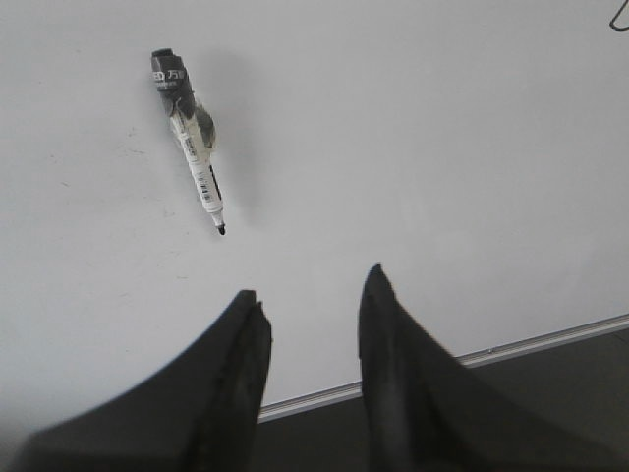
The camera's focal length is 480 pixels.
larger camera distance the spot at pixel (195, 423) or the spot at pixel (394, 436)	the spot at pixel (394, 436)
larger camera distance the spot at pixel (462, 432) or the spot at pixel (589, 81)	the spot at pixel (589, 81)
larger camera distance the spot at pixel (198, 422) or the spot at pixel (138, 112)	the spot at pixel (138, 112)
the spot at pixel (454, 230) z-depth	16.6 inches
